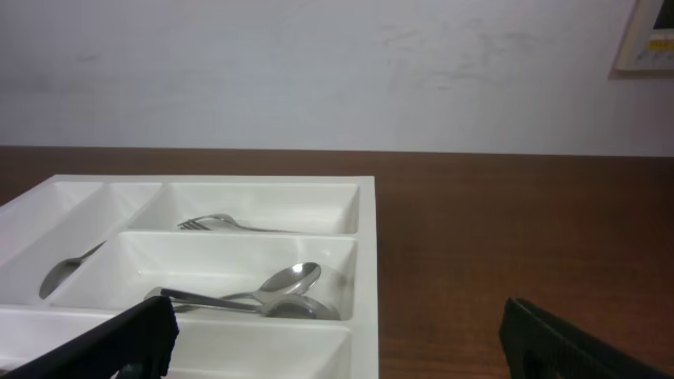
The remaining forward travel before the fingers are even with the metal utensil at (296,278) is 7 in.
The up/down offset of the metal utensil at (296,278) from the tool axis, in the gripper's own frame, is 5 in down.
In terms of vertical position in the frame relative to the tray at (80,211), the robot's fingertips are further down.
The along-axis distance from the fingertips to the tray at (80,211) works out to 11 in.
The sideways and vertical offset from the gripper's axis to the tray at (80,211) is 12 in to the left and 5 in down.
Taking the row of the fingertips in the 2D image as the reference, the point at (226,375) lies below it.
